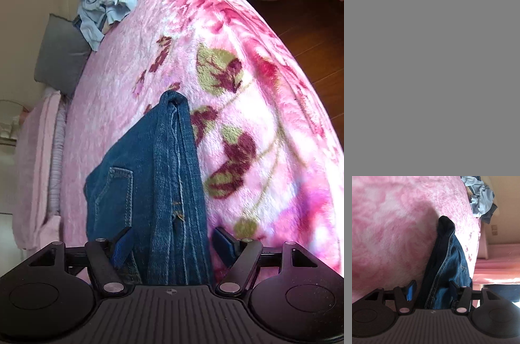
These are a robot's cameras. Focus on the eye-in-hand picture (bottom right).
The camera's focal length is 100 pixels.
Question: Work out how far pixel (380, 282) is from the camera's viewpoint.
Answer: 10.1 cm

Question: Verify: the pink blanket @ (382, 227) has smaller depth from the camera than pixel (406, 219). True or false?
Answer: True

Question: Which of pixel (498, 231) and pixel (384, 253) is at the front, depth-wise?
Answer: Pixel (384, 253)

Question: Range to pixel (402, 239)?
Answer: 13.0 cm

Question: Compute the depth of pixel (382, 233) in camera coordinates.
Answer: 10.4 cm

